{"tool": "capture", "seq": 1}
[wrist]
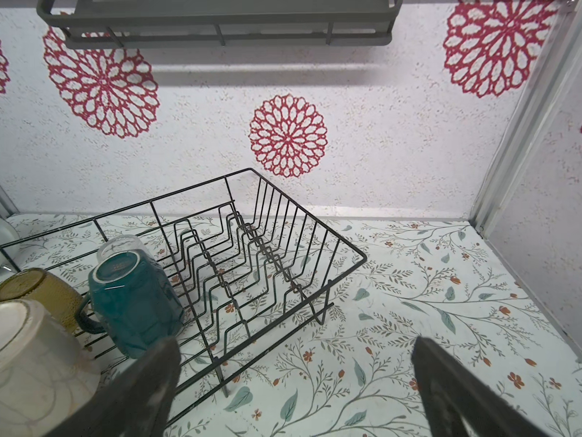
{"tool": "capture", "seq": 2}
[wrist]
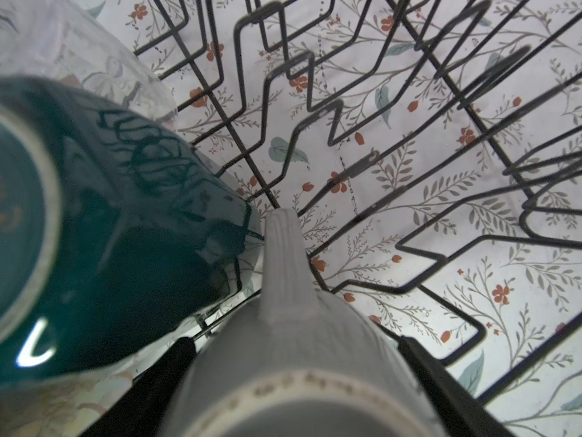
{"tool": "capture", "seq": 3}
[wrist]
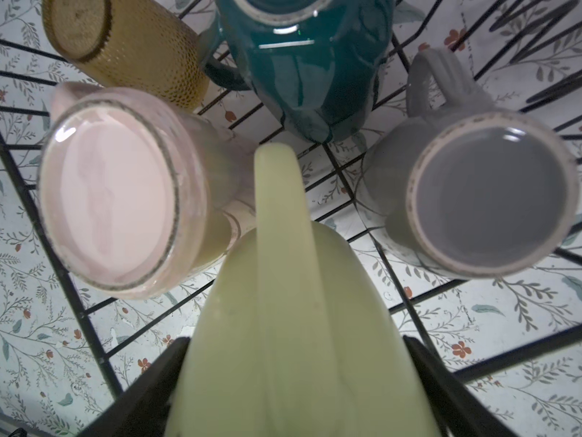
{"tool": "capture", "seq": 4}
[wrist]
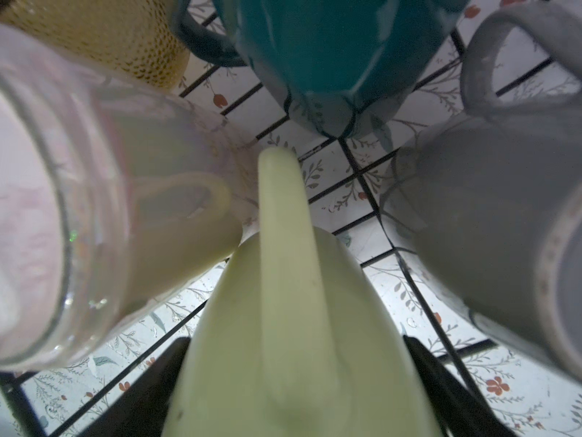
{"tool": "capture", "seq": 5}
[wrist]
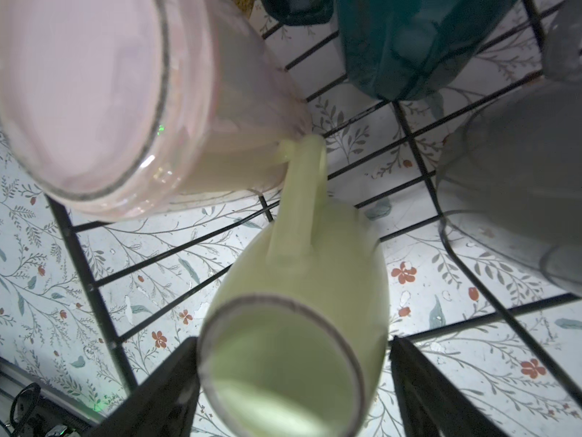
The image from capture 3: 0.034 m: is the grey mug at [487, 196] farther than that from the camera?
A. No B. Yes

B

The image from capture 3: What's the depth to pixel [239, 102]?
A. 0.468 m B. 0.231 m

B

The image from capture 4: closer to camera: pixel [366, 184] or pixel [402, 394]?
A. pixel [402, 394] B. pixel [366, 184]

A

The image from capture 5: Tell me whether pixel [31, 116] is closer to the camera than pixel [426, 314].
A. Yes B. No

A

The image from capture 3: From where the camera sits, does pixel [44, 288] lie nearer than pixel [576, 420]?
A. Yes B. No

B

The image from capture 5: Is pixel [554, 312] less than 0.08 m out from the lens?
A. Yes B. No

B

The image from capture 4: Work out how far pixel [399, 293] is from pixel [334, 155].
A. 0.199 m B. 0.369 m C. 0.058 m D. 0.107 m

D

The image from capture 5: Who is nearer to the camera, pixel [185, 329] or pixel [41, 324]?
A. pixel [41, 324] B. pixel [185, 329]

B

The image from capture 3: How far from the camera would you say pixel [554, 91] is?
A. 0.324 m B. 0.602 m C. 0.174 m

C

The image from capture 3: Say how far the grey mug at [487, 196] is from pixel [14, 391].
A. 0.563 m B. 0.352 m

A

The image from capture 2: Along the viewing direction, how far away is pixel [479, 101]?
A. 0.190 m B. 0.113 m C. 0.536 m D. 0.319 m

A

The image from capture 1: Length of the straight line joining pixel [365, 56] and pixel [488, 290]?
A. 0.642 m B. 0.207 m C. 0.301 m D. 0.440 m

D

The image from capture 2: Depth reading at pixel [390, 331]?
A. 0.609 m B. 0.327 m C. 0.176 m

C

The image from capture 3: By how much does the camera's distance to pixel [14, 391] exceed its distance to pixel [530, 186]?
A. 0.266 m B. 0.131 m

A

